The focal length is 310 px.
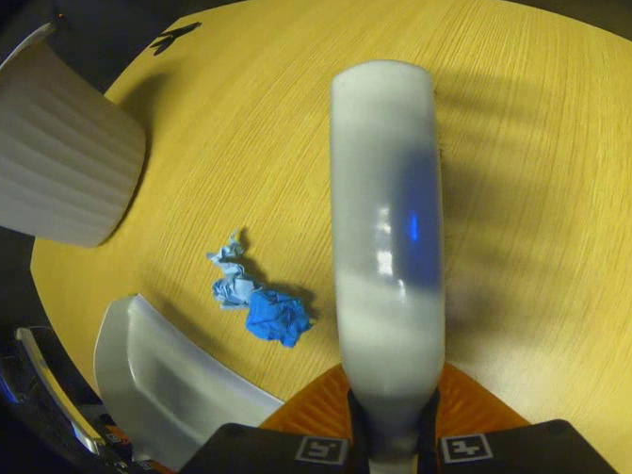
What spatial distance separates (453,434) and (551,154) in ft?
0.628

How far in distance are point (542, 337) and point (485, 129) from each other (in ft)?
0.521

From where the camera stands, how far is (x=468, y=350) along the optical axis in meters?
0.148

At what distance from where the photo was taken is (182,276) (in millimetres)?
247

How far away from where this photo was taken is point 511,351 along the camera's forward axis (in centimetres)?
13.7

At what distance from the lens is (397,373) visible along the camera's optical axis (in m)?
0.087

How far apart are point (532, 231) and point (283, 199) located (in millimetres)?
169

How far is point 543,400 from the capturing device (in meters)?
0.120

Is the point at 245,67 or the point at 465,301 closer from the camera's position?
the point at 465,301

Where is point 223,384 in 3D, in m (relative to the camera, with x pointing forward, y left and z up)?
(0.210, 0.081, -0.133)

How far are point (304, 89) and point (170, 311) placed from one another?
25.3 cm

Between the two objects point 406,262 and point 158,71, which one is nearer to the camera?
point 406,262

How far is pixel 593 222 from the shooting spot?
0.417 ft

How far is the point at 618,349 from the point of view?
103 mm

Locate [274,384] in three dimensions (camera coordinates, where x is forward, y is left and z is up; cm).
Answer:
(19.4, 3.6, -11.9)

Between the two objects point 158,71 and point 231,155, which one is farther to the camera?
point 158,71

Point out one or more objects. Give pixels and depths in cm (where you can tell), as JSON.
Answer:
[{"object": "scraps", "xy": [257, 302], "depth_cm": 17.7}, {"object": "white ribbed garbage bin", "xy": [40, 152]}, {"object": "small grey broom", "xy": [384, 237], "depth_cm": 8.3}]

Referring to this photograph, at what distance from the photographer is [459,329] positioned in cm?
15.2
